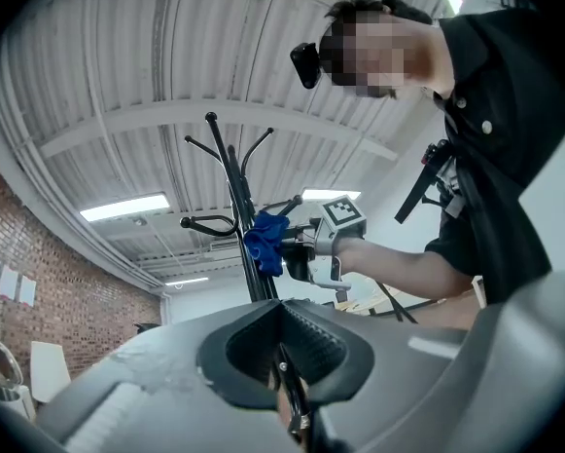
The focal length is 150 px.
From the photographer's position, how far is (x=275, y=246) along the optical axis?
0.258 m

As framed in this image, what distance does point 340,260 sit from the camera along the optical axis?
0.776 feet

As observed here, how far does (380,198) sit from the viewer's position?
9.265 feet

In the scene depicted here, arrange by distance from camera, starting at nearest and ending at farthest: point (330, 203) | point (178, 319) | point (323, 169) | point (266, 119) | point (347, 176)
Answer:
point (330, 203)
point (266, 119)
point (323, 169)
point (347, 176)
point (178, 319)

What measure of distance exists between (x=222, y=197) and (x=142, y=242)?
207.5 cm

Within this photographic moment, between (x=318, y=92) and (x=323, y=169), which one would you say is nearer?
(x=318, y=92)

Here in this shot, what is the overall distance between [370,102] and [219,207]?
2938mm

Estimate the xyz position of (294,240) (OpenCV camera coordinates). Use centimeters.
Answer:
(2.1, 2.5, 26.3)

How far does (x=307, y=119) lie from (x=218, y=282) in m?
5.080

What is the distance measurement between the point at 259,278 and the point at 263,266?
25mm

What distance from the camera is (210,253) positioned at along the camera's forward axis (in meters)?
3.043

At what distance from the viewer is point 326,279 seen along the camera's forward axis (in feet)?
0.736

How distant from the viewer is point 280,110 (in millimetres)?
1335

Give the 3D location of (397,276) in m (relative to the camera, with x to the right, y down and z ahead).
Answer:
(0.190, 0.081, 0.201)

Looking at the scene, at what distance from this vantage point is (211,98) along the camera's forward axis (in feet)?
3.612

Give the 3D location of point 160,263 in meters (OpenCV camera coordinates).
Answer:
(-2.935, 0.900, 2.870)

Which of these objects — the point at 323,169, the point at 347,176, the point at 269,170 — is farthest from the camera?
the point at 347,176

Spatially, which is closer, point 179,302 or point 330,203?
point 330,203

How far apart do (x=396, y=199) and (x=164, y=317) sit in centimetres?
703.4

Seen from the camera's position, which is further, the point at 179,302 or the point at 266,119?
the point at 179,302

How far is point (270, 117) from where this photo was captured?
1287 mm

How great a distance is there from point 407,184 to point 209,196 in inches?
140.19

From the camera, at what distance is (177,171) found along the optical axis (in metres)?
1.603
